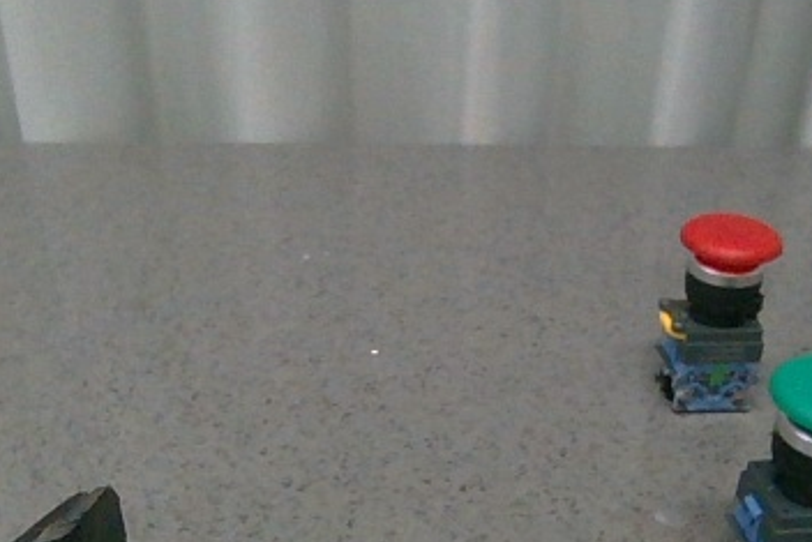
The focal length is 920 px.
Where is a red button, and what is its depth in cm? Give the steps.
Position in the image: (730, 243)
Endpoints: (683, 243), (780, 243)
Size in pixels = 780 - 683 = 97 px
True size ≈ 3.6 cm
Depth = focal length * true size / size in pixels = 920 * 3.6 / 97 = 34.1 cm
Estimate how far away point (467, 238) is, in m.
0.523
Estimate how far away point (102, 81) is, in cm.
66.0
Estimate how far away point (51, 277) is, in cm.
48.1
